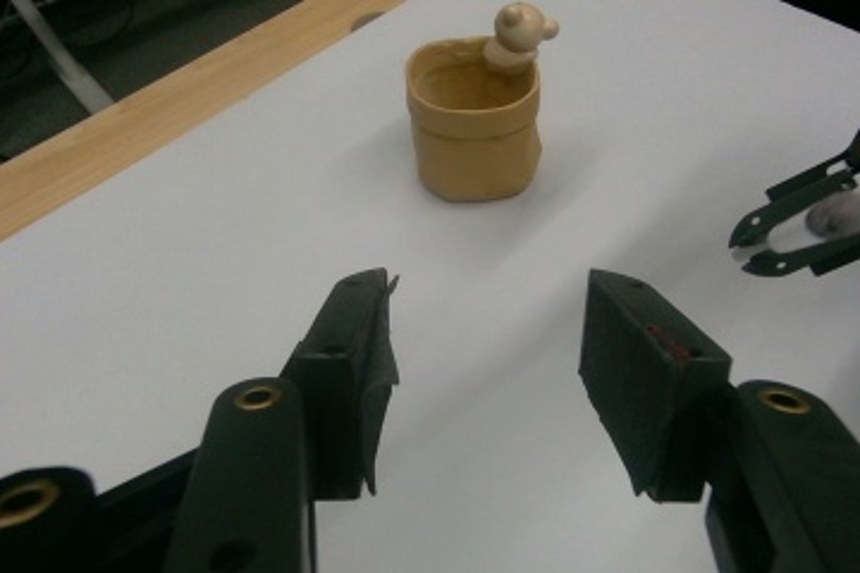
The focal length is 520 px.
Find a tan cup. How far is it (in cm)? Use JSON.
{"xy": [474, 118], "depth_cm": 27.9}
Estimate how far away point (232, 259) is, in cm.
32.6
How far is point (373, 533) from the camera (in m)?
0.246
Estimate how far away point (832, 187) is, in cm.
16.5
